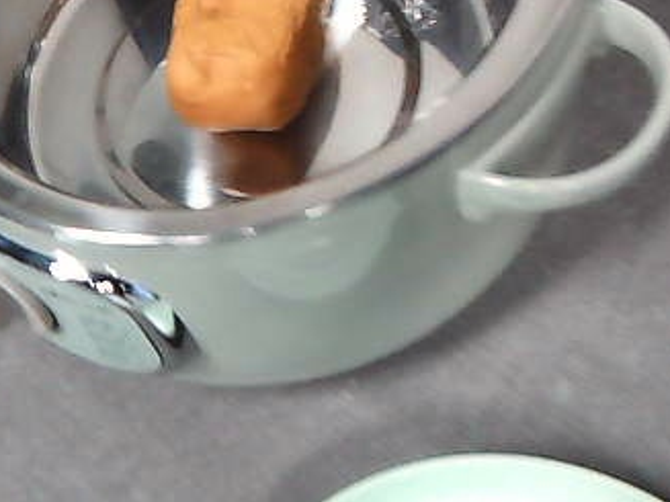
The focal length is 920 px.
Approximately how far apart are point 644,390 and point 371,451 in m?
0.10

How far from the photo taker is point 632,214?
389 mm

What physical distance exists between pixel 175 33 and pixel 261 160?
0.211 feet

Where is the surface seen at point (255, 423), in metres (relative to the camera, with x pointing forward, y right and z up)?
(0.363, -0.031, -0.068)

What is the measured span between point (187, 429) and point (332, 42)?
172 millimetres

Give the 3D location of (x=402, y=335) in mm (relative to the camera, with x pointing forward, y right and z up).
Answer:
(327, 24, -29)

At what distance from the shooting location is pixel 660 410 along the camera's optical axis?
352mm

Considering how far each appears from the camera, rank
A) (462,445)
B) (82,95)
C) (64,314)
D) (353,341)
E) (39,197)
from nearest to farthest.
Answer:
(39,197) < (64,314) < (353,341) < (462,445) < (82,95)

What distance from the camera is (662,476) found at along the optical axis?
0.34 m

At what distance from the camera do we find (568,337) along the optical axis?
368mm

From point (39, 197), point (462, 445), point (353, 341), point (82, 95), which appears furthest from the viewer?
point (82, 95)

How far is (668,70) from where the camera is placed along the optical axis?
0.889ft

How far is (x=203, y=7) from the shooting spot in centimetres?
32.9

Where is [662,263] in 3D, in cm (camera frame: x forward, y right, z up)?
(37.9, 12.6, -0.6)

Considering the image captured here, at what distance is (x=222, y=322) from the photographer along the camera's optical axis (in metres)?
0.28

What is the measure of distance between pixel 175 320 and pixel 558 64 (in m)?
0.13

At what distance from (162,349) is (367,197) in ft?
0.29

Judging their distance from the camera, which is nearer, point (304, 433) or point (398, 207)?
point (398, 207)

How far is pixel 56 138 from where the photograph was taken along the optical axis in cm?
38.4

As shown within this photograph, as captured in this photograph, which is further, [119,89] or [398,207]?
[119,89]

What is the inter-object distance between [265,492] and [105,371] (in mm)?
87

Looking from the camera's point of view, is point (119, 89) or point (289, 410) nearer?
point (289, 410)

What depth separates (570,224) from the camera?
39.0 cm
